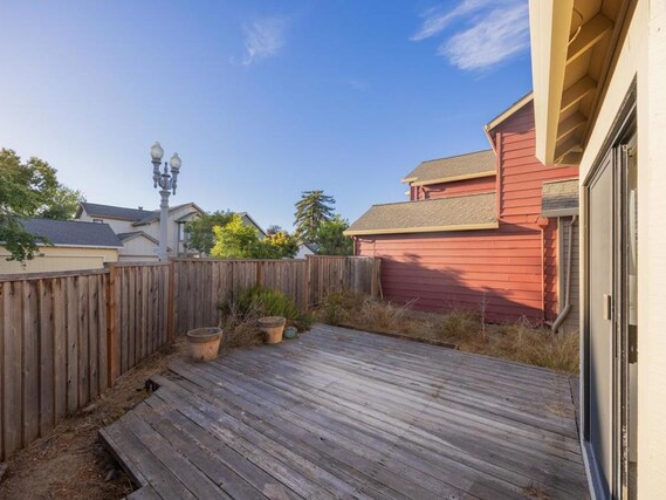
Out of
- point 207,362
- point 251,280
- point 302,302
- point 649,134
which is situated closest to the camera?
point 649,134

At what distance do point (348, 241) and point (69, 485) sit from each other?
22712 millimetres

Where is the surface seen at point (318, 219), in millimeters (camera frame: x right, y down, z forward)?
(-1780, -3605, 33797)

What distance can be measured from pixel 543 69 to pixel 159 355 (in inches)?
225

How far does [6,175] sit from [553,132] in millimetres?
10497

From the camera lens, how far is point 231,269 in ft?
19.1

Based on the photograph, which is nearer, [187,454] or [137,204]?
[187,454]

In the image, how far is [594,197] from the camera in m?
2.25

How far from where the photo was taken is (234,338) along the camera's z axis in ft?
15.6

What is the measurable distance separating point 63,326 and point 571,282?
26.6 feet

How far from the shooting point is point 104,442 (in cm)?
254

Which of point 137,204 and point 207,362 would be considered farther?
point 137,204

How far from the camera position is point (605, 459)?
172 cm

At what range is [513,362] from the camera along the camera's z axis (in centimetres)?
436

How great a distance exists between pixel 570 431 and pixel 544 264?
184 inches

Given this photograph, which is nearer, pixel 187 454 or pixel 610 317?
pixel 610 317

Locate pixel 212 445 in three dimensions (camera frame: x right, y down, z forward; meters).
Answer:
(-1.04, 1.68, 2.40)

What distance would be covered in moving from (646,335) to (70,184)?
41.9 meters

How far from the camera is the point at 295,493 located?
6.34 feet

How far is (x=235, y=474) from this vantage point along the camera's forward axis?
2090mm

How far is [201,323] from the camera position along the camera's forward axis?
18.1 ft

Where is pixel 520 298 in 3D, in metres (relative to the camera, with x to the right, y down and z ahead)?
(4.36, 1.13, 6.64)

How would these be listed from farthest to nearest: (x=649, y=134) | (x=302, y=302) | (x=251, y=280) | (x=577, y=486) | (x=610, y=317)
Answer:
1. (x=302, y=302)
2. (x=251, y=280)
3. (x=577, y=486)
4. (x=610, y=317)
5. (x=649, y=134)
